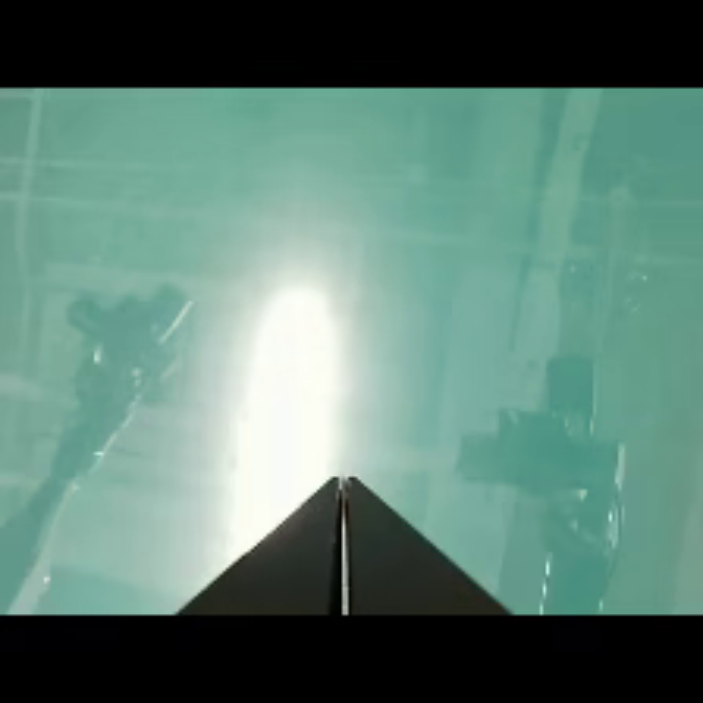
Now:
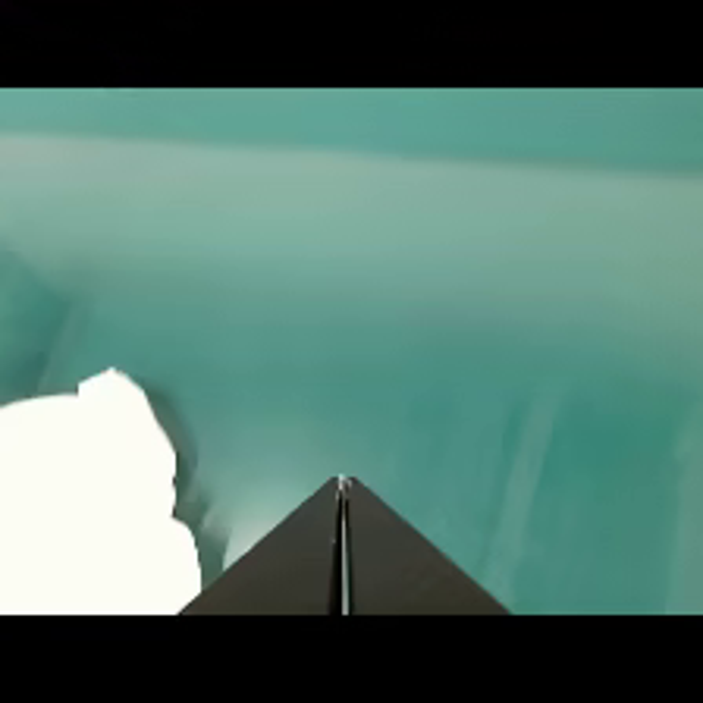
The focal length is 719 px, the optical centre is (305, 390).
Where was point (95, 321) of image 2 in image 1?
out of view
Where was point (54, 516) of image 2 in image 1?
out of view
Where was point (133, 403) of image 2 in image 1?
out of view
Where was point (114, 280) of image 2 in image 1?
out of view
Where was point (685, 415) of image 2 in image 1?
out of view
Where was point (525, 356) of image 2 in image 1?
out of view
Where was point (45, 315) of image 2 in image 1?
out of view
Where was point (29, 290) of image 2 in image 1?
out of view
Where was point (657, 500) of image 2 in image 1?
out of view
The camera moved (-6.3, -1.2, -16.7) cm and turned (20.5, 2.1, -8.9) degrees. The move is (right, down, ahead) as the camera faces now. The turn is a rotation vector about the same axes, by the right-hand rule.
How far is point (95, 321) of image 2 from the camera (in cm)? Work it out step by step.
In image 1: out of view, so can't triangulate
Depth ≈ 72.0 cm
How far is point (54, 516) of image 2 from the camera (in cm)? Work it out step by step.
In image 1: out of view, so can't triangulate
Depth ≈ 63.9 cm
